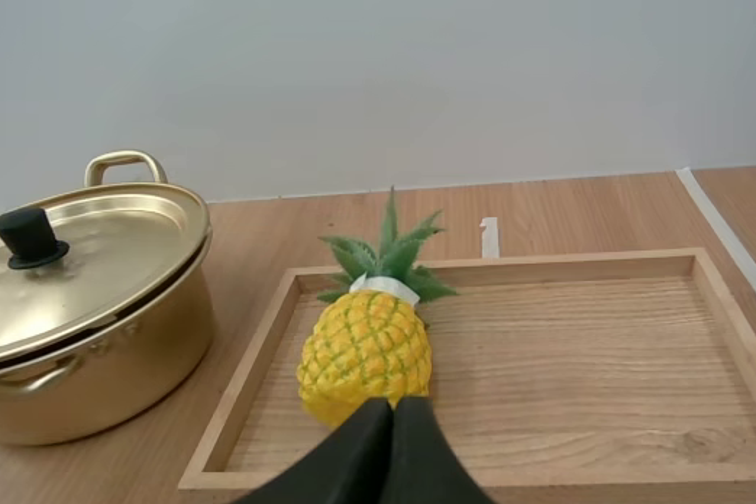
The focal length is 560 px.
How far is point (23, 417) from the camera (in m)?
0.262
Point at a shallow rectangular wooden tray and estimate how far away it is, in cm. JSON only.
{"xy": [609, 387], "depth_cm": 27.8}
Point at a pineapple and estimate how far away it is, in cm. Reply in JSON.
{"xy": [367, 349], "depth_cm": 23.3}
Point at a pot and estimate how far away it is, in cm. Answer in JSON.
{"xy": [103, 322], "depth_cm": 25.2}
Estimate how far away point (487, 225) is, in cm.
43.3
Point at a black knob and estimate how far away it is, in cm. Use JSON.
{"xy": [26, 231], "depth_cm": 28.0}
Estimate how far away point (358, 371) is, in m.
0.229
